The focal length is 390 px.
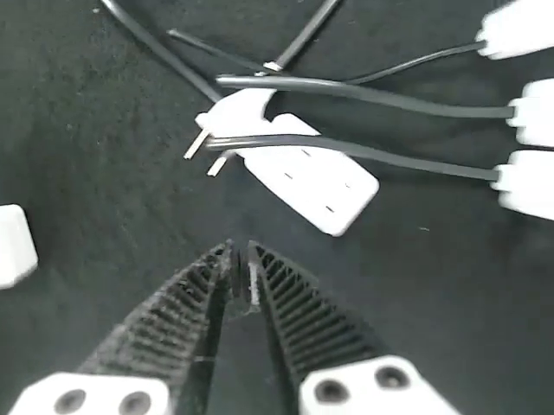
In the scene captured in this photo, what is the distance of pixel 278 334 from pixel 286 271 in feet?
0.085

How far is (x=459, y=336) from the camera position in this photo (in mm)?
202

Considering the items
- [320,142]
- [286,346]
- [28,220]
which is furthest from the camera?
[28,220]

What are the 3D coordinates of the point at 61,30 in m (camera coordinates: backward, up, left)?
(-0.165, 0.072, 0.088)

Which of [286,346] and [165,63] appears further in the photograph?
[165,63]

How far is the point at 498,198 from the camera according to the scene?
0.612ft

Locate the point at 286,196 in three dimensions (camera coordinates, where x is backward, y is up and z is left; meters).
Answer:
(-0.177, 0.002, -0.006)

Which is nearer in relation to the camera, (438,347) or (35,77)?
(35,77)

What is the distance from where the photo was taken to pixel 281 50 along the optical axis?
0.556 ft

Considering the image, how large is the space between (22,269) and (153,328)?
0.393 feet

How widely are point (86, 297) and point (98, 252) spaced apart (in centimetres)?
2.5

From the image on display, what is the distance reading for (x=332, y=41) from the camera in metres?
0.170

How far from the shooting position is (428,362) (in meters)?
0.205

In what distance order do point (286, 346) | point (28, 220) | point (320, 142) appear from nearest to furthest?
point (286, 346)
point (320, 142)
point (28, 220)

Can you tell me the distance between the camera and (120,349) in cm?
8.5

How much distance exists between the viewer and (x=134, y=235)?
0.187 metres

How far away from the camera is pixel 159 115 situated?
175 millimetres

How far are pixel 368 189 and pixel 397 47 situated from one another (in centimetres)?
6.3

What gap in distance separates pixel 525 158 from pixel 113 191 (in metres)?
0.184

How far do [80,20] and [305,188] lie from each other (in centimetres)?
11.9

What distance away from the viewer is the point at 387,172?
182mm

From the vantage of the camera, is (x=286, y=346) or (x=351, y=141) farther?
(x=351, y=141)

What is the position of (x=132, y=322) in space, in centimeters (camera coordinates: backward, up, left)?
(-9.2, -2.8, 3.3)
